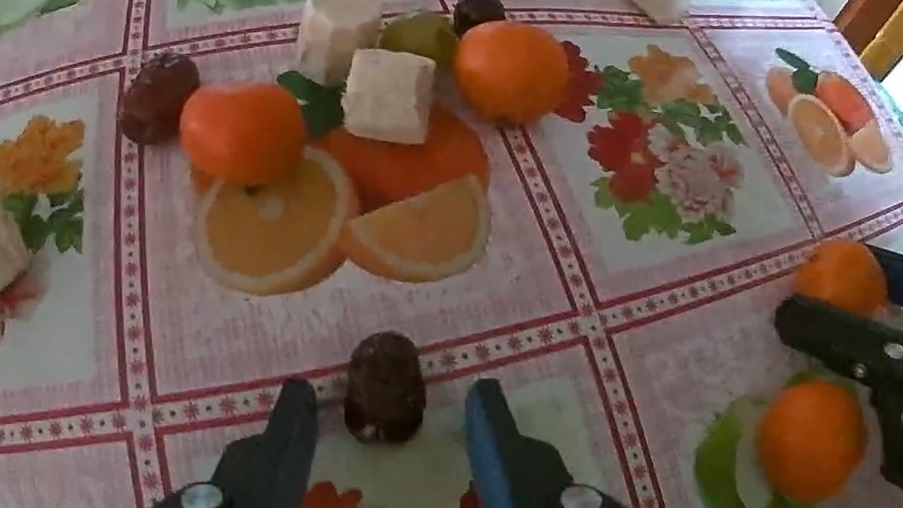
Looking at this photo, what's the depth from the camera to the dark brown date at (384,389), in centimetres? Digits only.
12.2

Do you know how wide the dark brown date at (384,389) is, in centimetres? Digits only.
1.9

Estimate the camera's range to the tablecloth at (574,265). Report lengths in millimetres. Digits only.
153

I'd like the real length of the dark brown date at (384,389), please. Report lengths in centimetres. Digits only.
2.7

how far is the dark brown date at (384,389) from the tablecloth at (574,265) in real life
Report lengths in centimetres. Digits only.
7.0

